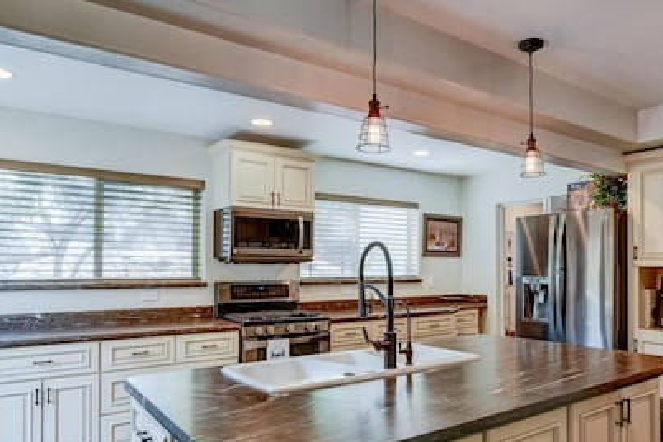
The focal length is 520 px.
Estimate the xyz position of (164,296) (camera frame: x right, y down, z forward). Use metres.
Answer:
(-1.30, 0.60, 4.24)

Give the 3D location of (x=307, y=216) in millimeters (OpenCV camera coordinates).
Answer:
(-184, -28, 4451)

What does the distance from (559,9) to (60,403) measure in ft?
11.6

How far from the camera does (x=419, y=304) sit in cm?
549

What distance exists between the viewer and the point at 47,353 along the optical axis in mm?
3337

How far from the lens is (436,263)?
19.0 ft

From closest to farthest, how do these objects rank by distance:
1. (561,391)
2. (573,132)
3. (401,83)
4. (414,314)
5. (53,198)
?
(561,391)
(401,83)
(573,132)
(53,198)
(414,314)

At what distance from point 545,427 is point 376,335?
2.84 m

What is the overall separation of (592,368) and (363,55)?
1657 millimetres

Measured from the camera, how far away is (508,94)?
104 inches

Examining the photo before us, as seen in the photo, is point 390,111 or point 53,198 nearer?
point 390,111

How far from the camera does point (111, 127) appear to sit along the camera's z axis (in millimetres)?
4151

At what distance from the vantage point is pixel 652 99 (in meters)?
3.20

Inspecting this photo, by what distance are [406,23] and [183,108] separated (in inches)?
74.1

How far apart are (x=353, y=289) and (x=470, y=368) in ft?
10.1

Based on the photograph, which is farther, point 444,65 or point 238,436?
point 444,65

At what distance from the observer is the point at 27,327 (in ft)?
12.3

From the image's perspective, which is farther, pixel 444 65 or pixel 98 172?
pixel 98 172

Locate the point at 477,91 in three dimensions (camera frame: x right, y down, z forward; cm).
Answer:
(74, -64, 254)

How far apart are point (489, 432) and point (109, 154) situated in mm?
3563

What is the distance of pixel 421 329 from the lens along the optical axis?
4856 millimetres

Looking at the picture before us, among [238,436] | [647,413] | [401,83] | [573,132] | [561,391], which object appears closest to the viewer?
[238,436]

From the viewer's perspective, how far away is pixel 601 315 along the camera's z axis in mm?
3566
